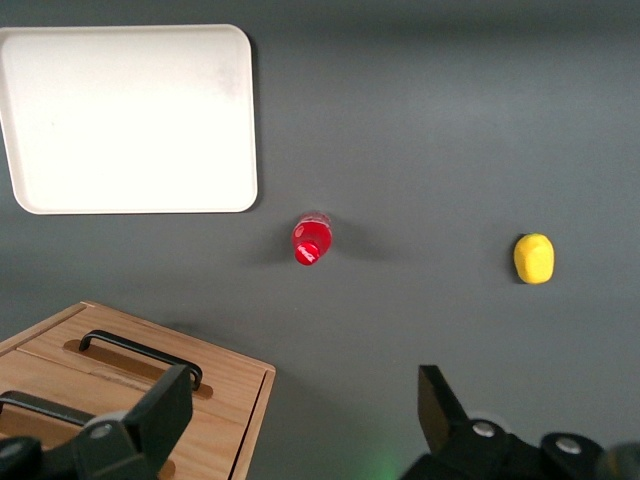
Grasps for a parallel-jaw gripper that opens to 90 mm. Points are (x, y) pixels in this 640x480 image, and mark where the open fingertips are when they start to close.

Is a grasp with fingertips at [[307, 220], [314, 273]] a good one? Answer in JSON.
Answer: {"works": true}

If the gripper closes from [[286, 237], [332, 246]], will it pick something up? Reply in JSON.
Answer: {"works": true}

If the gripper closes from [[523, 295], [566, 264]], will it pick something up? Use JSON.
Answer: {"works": false, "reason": "slips"}

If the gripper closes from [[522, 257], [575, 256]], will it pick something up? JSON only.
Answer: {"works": false, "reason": "finger_hits_object"}

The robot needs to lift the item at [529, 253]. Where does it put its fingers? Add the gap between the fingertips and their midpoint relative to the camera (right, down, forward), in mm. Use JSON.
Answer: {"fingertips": [[503, 270], [555, 264]], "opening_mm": 83, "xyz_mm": [324, 43, 607]}

